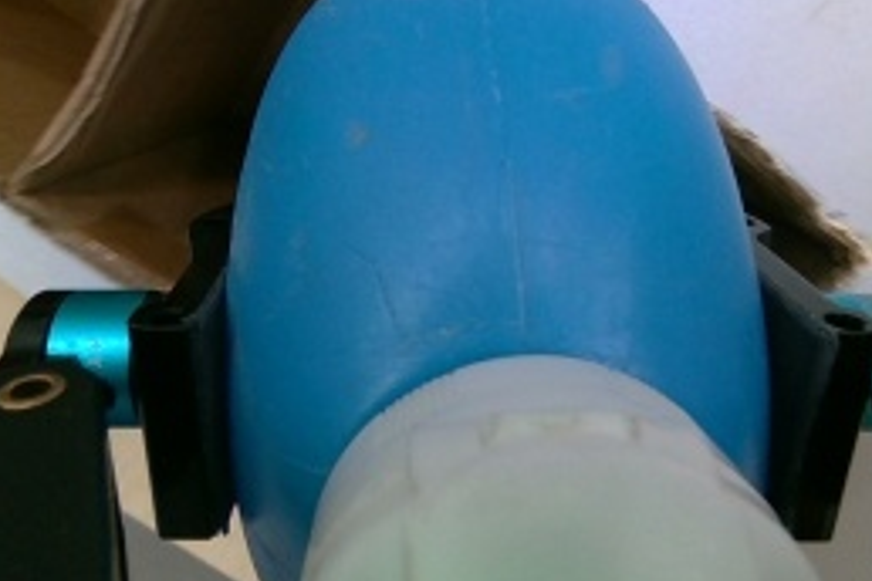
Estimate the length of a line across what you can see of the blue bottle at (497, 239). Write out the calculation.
Physical span ~ 6.1 cm
Endpoints: (231, 313), (733, 174)
Span in pixels = sqrt((733 - 231)**2 + (313 - 174)**2) = 521 px
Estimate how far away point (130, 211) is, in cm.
17.3
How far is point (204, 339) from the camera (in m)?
0.081
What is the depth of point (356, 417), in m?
0.072
